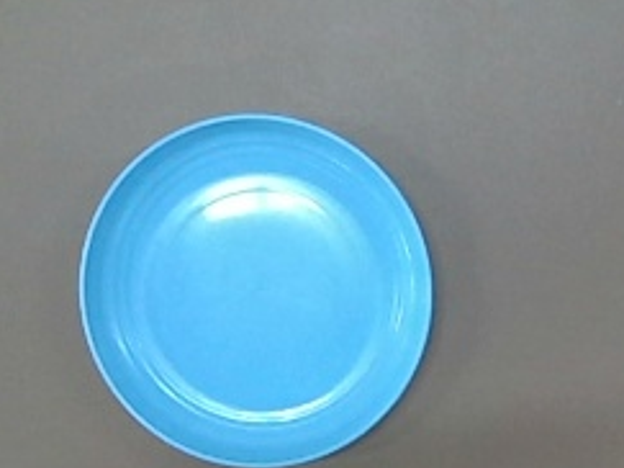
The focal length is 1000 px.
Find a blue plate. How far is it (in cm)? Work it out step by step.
Position in the image: (255, 261)
Endpoints: (255, 114), (255, 466)
Size in pixels = 466 − 114 = 352 px
Actual size ≈ 19.8 cm
Distance from the camera = focal length × actual size ÷ size in pixels = 1000 × 19.8 ÷ 352 = 56.2 cm
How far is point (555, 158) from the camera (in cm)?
56.1
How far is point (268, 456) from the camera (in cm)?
57.2
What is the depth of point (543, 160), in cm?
56.1
